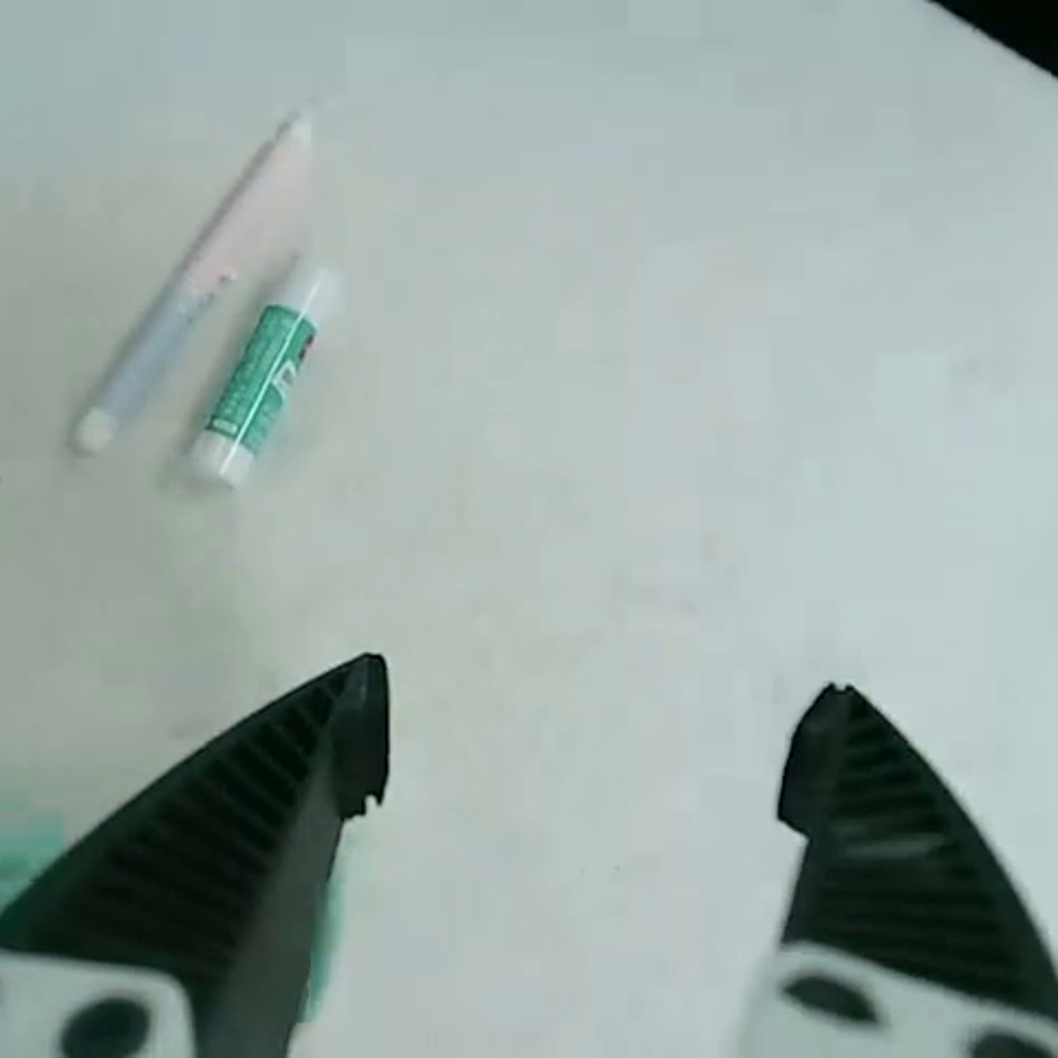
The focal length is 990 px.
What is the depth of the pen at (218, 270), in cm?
34.7
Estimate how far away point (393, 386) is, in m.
0.341
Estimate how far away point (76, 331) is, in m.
0.334
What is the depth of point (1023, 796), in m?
0.340
